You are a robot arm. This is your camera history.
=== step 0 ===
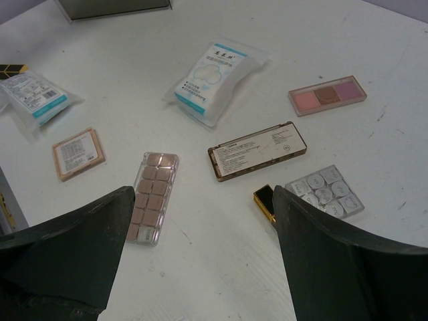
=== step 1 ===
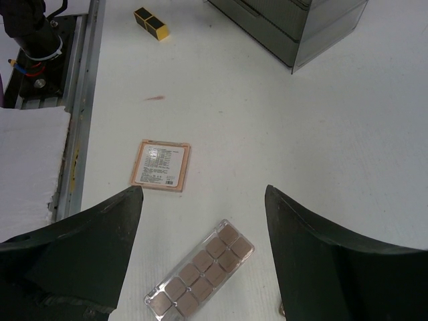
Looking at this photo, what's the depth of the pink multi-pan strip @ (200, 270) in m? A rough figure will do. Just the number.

0.30

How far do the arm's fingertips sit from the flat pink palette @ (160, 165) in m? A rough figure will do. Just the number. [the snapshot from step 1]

0.22

